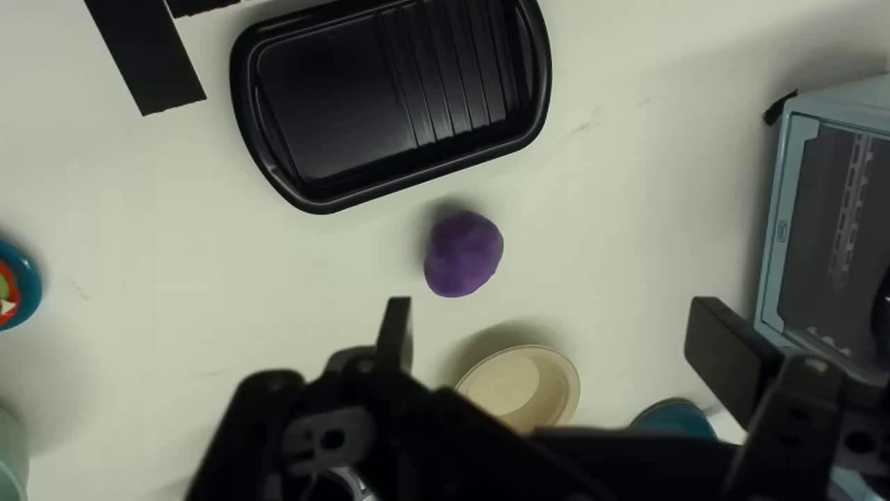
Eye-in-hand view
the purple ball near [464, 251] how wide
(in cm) 6.4
